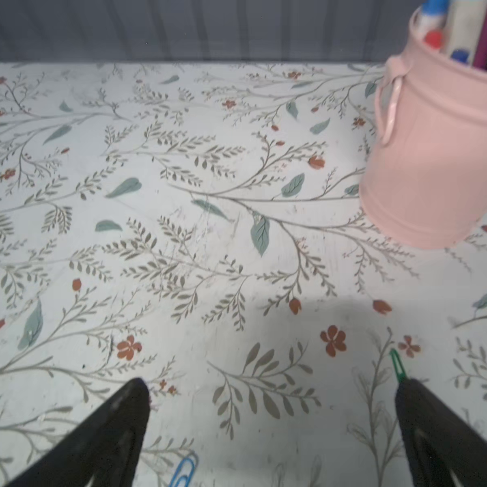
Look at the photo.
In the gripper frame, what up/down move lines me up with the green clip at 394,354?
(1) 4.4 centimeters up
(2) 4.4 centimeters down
(2) 4.4 centimeters down
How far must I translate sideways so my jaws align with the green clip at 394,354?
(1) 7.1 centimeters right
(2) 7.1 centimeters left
(1) 7.1 centimeters right
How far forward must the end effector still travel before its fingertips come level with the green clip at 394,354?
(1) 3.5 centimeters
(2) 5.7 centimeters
(2) 5.7 centimeters
